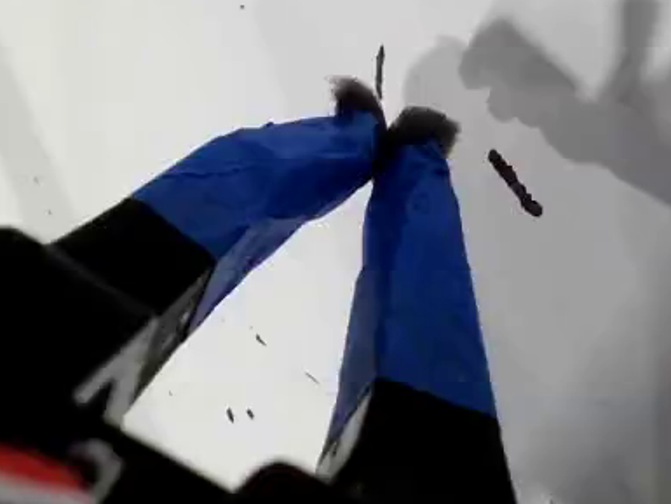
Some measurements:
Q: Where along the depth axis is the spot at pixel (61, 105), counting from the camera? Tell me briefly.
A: From where the picture was taken, the spot at pixel (61, 105) is about 26.5 cm away.
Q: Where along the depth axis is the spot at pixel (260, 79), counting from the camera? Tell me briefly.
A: From where the picture was taken, the spot at pixel (260, 79) is about 19.5 cm away.
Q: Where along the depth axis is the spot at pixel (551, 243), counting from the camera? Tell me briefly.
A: From where the picture was taken, the spot at pixel (551, 243) is about 15.2 cm away.
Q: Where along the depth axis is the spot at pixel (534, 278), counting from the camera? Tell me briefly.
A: From where the picture was taken, the spot at pixel (534, 278) is about 15.7 cm away.
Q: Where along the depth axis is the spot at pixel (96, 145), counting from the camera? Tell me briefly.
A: From where the picture was taken, the spot at pixel (96, 145) is about 25.6 cm away.
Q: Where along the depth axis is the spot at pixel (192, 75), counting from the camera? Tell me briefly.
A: From where the picture was taken, the spot at pixel (192, 75) is about 21.3 cm away.
